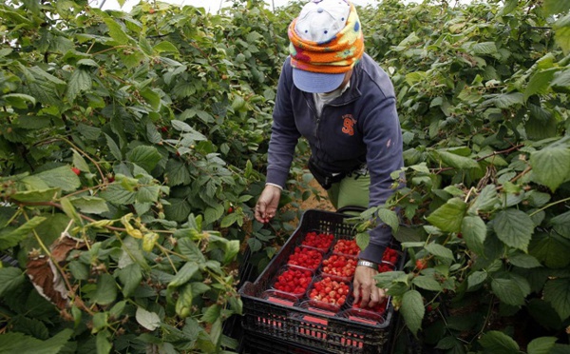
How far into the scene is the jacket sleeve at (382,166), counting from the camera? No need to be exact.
About 1.8 m.
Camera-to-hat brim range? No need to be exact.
About 1.8 m.
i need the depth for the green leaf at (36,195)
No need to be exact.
About 1.1 m.
